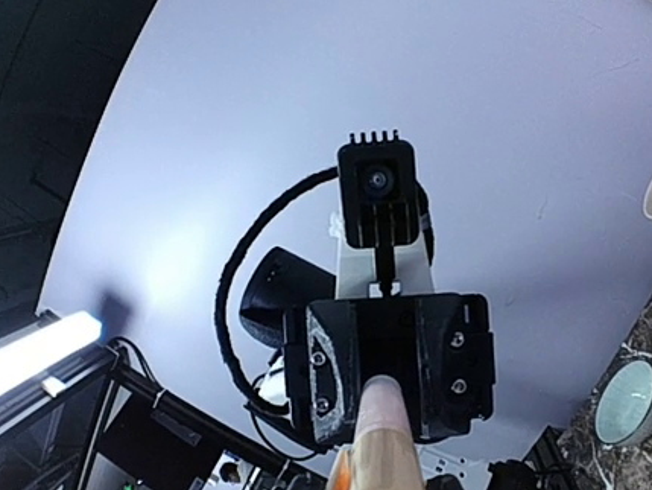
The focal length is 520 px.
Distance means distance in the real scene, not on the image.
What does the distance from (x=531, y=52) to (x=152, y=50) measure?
608 mm

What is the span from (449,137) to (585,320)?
364mm

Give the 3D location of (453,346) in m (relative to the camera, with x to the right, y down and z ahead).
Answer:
(0.059, 0.047, 0.235)

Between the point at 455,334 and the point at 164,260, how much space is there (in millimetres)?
692

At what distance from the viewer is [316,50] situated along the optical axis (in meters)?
0.757

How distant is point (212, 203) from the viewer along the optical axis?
815 millimetres

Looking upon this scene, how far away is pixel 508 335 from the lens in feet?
2.555

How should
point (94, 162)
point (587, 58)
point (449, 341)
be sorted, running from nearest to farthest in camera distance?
point (449, 341)
point (587, 58)
point (94, 162)

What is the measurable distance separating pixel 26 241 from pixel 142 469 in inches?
121.33

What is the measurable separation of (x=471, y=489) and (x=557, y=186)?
457mm

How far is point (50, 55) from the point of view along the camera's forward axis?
2800mm

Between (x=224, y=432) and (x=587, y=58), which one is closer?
(x=587, y=58)

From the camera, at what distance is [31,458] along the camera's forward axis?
4445 millimetres

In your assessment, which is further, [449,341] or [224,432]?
[224,432]

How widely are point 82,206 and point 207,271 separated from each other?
26.3cm

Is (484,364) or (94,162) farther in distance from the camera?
(94,162)

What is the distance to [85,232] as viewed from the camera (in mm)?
859

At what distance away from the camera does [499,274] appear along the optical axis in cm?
76.7

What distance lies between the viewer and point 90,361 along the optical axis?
786 millimetres

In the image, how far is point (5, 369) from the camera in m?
0.627

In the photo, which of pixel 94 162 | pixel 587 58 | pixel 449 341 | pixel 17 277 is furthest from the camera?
pixel 17 277

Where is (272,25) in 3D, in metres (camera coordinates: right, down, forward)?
(-0.087, -0.340, 0.761)

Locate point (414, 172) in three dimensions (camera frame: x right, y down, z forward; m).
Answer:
(0.041, -0.034, 0.238)
